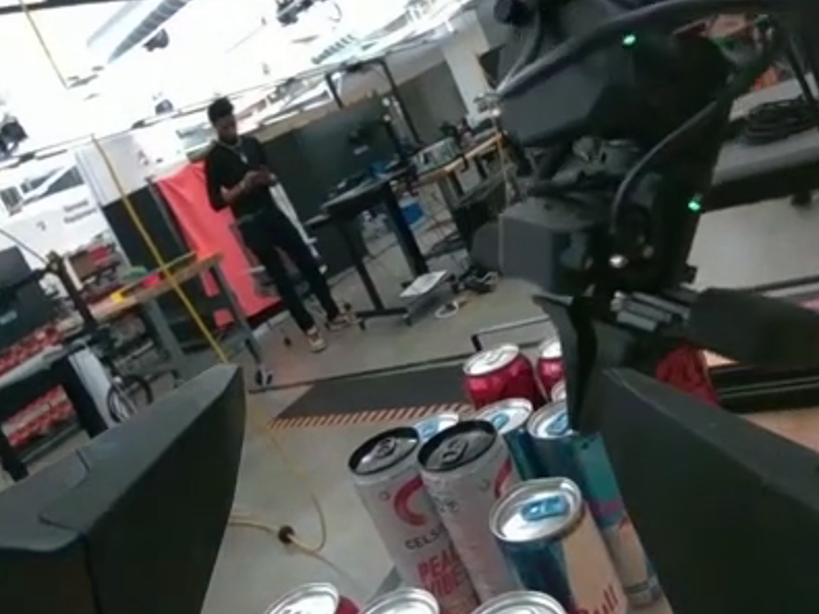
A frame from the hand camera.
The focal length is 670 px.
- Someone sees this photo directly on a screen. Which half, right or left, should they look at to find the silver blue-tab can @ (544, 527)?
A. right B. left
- A.
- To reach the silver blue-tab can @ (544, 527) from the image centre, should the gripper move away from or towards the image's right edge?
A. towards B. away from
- A.
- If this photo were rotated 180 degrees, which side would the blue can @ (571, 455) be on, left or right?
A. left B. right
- A.
